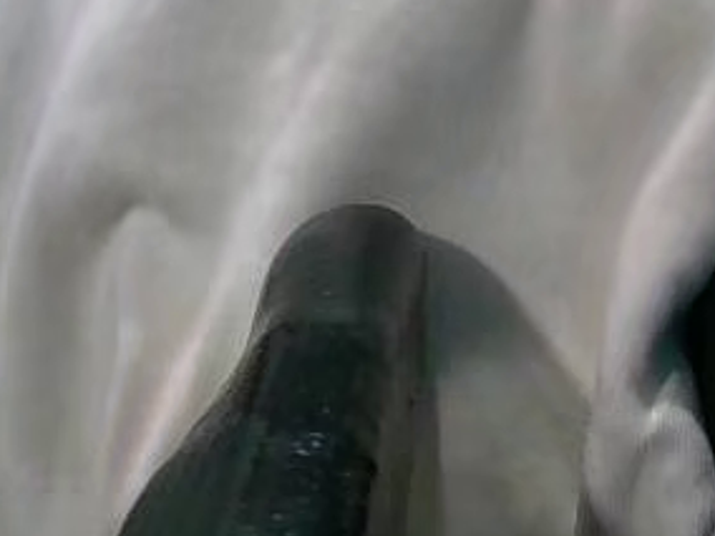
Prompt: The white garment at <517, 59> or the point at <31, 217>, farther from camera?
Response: I think the point at <31, 217>.

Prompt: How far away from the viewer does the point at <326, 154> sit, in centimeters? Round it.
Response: The depth is 11 centimeters.

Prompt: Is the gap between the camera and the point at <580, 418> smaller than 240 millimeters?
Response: Yes.

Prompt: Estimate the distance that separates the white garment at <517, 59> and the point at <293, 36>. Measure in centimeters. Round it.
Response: Close to 3 centimeters.

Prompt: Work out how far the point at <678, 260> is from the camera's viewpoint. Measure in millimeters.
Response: Maybe 92 millimeters.

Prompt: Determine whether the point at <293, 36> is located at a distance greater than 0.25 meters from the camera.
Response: No.

